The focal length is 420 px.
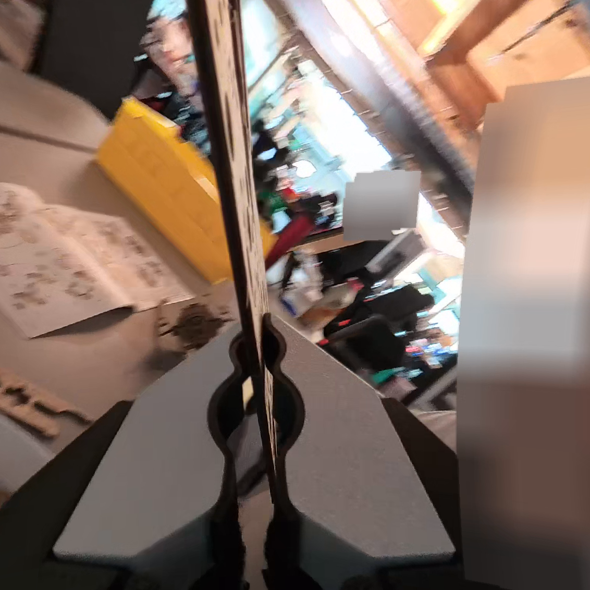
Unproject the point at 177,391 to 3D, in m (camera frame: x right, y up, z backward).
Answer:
(-0.028, -0.023, -0.094)

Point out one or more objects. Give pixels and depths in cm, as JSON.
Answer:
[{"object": "instruction booklet", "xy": [44, 247], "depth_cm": 33.6}, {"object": "yellow bin", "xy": [163, 182], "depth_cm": 65.0}, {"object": "thin wooden sheet", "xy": [218, 47], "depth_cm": 6.4}]

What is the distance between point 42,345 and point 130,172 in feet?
1.47

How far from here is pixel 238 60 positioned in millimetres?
91

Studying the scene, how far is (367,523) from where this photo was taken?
65mm

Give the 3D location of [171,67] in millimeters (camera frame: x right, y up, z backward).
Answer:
(-1145, 1973, -4054)

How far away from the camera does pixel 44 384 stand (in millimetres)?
245

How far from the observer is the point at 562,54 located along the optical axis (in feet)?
14.42

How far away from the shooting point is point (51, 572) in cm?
5.4

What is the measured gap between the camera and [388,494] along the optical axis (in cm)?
7.0

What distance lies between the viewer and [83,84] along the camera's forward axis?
1.10 meters

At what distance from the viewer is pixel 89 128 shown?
752mm
